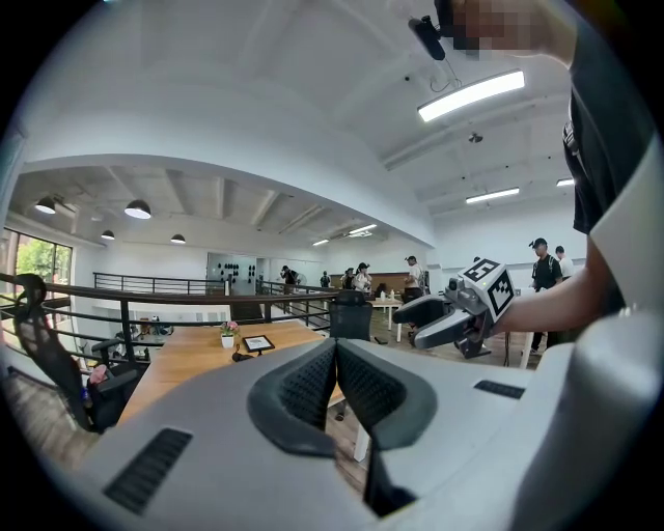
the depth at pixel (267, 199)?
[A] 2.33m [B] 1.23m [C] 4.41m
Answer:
[C]
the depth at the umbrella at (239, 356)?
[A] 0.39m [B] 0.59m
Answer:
[B]
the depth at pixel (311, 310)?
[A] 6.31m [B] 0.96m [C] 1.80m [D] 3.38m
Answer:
[D]
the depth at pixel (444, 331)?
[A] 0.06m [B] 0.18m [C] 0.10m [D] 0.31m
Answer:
[B]
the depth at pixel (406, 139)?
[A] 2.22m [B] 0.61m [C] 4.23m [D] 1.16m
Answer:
[A]
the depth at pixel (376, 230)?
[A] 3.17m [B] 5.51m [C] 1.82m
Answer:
[B]
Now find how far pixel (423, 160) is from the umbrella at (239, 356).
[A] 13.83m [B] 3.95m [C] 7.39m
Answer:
[B]
